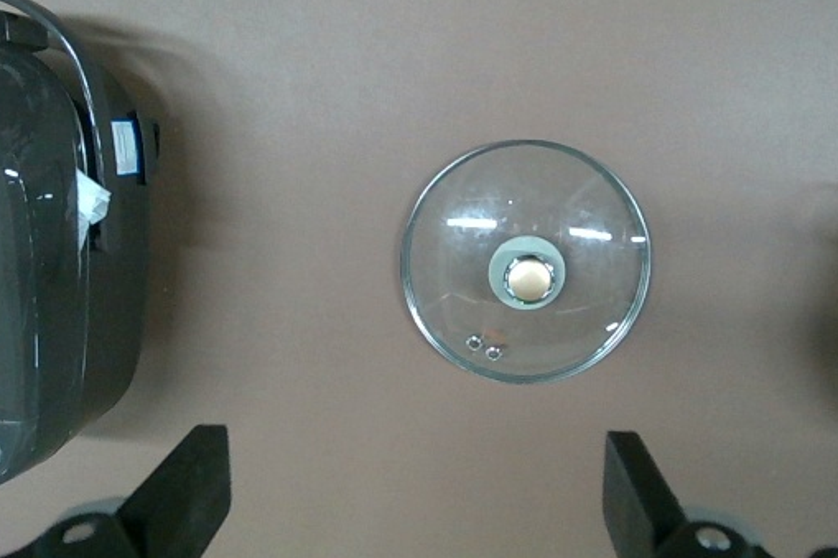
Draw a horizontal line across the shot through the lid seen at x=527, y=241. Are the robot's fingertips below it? Yes.
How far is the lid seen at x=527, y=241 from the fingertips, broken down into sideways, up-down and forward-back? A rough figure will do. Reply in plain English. 74 millimeters right, 10 millimeters up and 426 millimeters forward from the fingertips.
